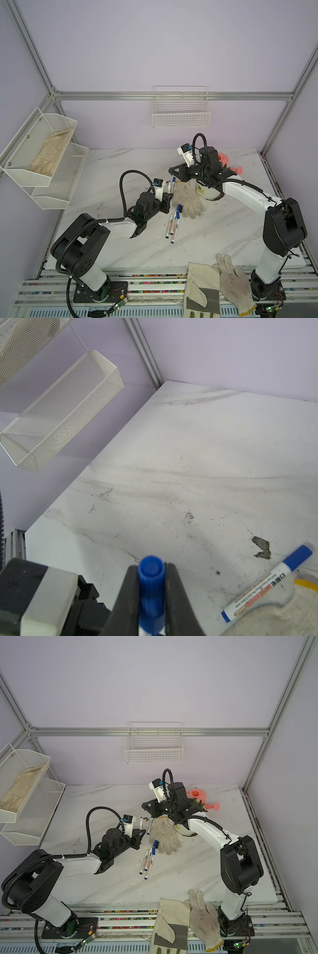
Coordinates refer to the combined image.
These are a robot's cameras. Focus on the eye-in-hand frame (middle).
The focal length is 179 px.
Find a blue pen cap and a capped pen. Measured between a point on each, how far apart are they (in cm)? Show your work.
Blue pen cap: at (151, 582), depth ≈ 7.5 cm
Capped pen: at (268, 583), depth ≈ 22.7 cm
Offset across the image ≈ 17.5 cm
Depth offset = 22.7 − 7.5 = 15.2 cm
Distance = √(offset across the image² + depth offset²) = √(17.5² + 15.2²) = 23.2 cm
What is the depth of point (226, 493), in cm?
32.8
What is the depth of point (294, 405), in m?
0.352
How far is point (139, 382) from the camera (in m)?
0.654
